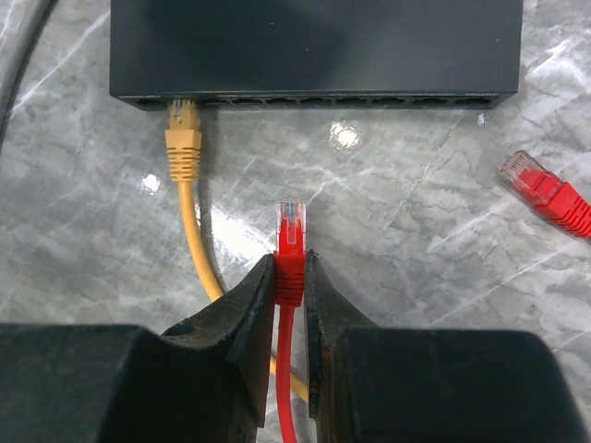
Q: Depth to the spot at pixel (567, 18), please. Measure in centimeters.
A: ~14.7 cm.
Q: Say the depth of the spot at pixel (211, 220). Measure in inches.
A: ~6.8 in.
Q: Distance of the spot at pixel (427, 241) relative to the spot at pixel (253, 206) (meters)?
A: ~0.079 m.
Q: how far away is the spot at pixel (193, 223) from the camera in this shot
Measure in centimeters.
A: ~16.5 cm.
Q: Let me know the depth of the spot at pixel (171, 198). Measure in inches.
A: ~6.9 in.
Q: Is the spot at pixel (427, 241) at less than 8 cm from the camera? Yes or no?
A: No.
